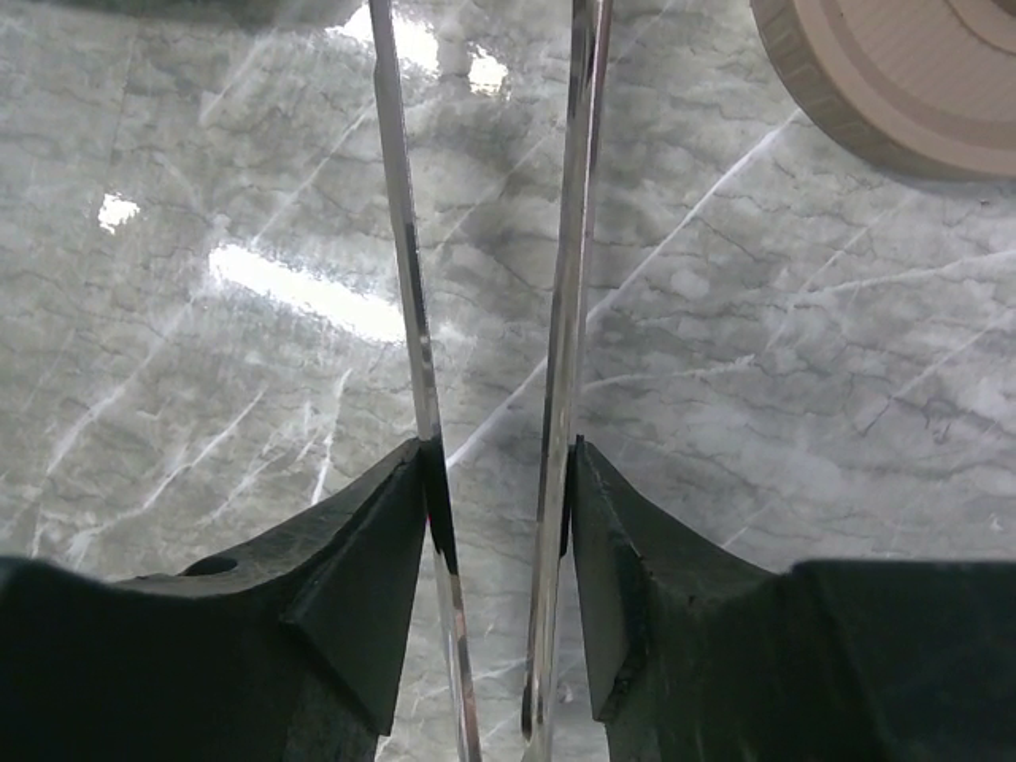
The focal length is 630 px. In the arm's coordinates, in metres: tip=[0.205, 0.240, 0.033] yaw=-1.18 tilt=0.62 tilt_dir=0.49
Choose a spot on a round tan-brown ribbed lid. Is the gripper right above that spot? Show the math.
Round tan-brown ribbed lid: at (905, 80)
Spot straight below the gripper: (508, 420)
Offset right in the image ≈ 0.088 m
Offset up in the image ≈ 0.084 m
Image right, in the arm's axes = (cos(yaw), sin(yaw)) = (cos(-1.18), sin(-1.18)) = (0.381, -0.925)
Image up, in the arm's axes = (-sin(yaw), cos(yaw)) = (0.925, 0.381)
Move = offset right · image right + offset up · image up = 0.088 · (0.381, -0.925) + 0.084 · (0.925, 0.381) = (0.111, -0.049) m
Goal = tip + move = (0.205, 0.240) + (0.111, -0.049) = (0.316, 0.191) m
Distance to move = √(0.111² + (-0.049)²) = 0.121 m
Lined up (within 0.02 m)? 0.121 ≥ 0.02, so no
